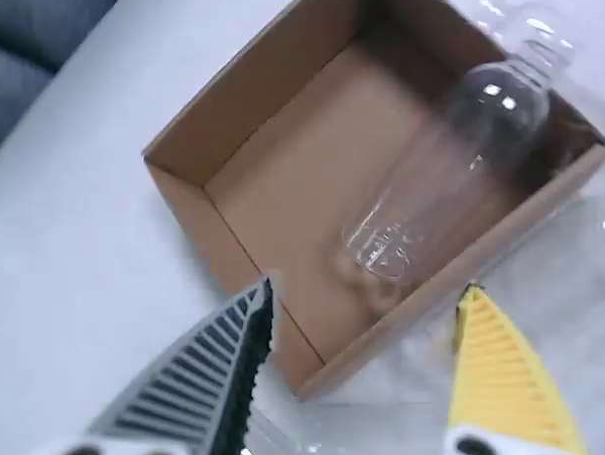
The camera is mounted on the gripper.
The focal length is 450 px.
In camera coordinates, the box near [237, 98] has a depth of 24.9 cm.
Along the camera's viewing axis, the point at [143, 321] is 27.9 cm out.
The estimated distance from the point at [333, 329] to the box near [237, 98] is 13.6 cm.
As the crow flies, the point at [218, 170] to the point at [601, 259] is 20.9 cm.
